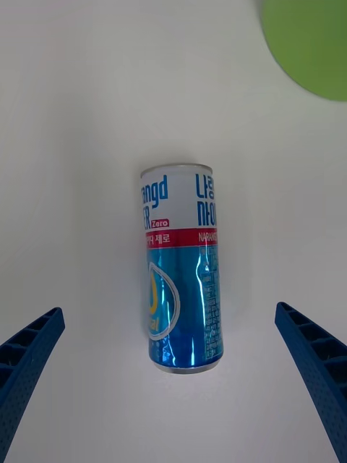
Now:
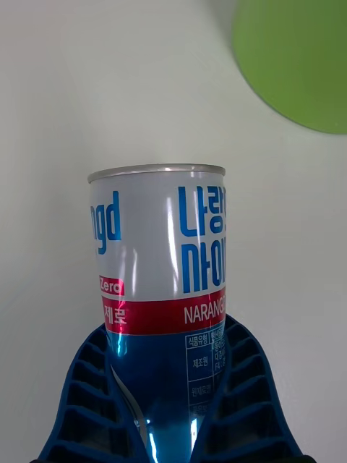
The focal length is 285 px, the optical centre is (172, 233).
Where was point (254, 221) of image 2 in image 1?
[258, 158]
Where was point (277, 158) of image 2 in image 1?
[285, 112]
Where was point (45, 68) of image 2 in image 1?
[107, 6]
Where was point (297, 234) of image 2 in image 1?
[289, 174]
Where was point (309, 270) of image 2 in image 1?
[292, 202]
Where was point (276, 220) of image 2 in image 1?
[275, 160]
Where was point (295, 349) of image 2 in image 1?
[270, 255]
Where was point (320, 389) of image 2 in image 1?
[283, 285]
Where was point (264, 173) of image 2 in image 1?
[273, 122]
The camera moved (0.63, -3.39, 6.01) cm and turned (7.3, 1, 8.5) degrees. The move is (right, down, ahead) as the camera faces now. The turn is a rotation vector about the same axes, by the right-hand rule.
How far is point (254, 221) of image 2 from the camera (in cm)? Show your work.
In image 1: (258, 158)
Lens distortion: small
With the camera's turn undone = (258, 158) rotated by (-7.3, -1, -8.5) degrees = (241, 185)
Parallax in y = 185 - 221 = -36 px
Pixels from centre = 185 - 233 = -48 px
Depth = (focal length × move down - pixels from centre × move ahead) / parallax = (285 × (-3.39) - (-48) × 6.01) / (-36) = (-966.15 - (-288.48)) / (-36) = -677.67 / (-36) = 18.8 cm
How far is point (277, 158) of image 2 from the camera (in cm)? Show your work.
In image 1: (285, 112)
Lens distortion: small
With the camera's turn undone = (285, 112) rotated by (-7.3, -1, -8.5) degrees = (259, 139)
Parallax in y = 139 - 158 = -19 px
Pixels from centre = 139 - 233 = -94 px
Depth = (focal length × move down - pixels from centre × move ahead) / parallax = (285 × (-3.39) - (-94) × 6.01) / (-19) = (-966.15 - (-564.94)) / (-19) = -401.21 / (-19) = 21.1 cm
